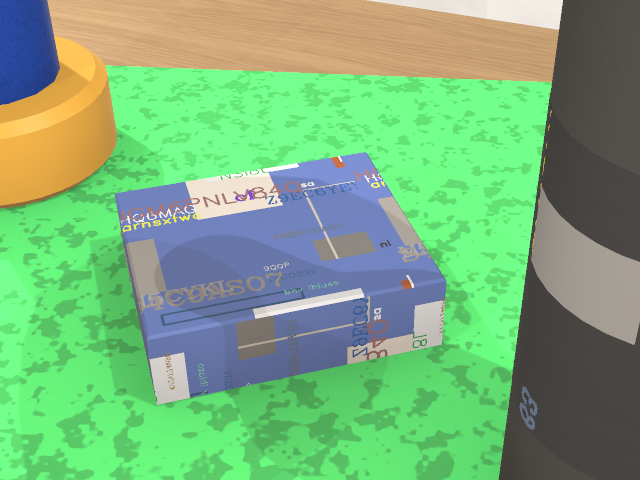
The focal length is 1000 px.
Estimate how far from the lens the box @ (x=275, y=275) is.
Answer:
0.292 m
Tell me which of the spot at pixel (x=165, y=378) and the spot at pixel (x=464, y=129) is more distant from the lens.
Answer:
the spot at pixel (x=464, y=129)
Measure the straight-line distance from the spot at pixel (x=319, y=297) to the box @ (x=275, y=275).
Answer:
0.016 m
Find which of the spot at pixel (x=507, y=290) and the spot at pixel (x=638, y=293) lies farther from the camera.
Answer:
the spot at pixel (x=507, y=290)
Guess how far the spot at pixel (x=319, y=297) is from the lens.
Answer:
0.284 m
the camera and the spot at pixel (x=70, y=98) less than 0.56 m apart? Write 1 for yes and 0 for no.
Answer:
1
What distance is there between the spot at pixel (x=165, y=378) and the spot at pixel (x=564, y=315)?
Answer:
0.126 m
